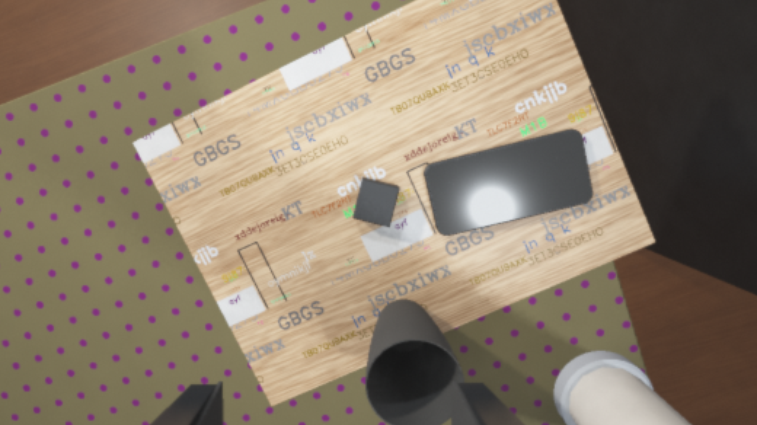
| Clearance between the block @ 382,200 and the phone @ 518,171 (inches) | 1.0 |
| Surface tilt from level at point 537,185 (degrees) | 0 |
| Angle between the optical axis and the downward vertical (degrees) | 10 |
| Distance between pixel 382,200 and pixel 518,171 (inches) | 5.2 |
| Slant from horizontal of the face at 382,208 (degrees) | 0 |
